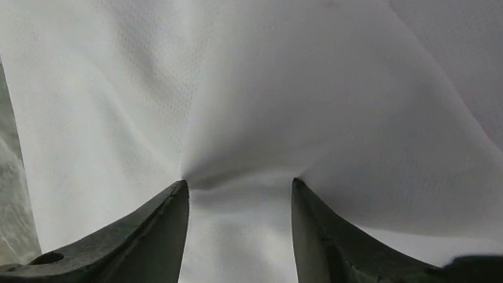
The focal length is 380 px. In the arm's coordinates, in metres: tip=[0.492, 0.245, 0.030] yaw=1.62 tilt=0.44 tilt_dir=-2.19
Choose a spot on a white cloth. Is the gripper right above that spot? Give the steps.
White cloth: at (361, 54)
Going straight down, the gripper lands at: (244, 180)
Gap right in the picture ≈ 0.037 m
Gap up in the picture ≈ 0.057 m
Picture right, in the arm's axes = (cos(yaw), sin(yaw)) = (cos(1.62), sin(1.62)) = (-0.049, 0.999)
Picture up, in the arm's axes = (-sin(yaw), cos(yaw)) = (-0.999, -0.049)
Move = gap right * picture right + gap up * picture up = 0.037 * (-0.049, 0.999) + 0.057 * (-0.999, -0.049) = (-0.059, 0.034) m
New position = tip + move = (0.492, 0.245) + (-0.059, 0.034) = (0.433, 0.279) m
Distance to move = sqrt((-0.059)^2 + 0.034^2) = 0.068 m
Lined up (within 0.02 m)? 0.068 >= 0.02, so no
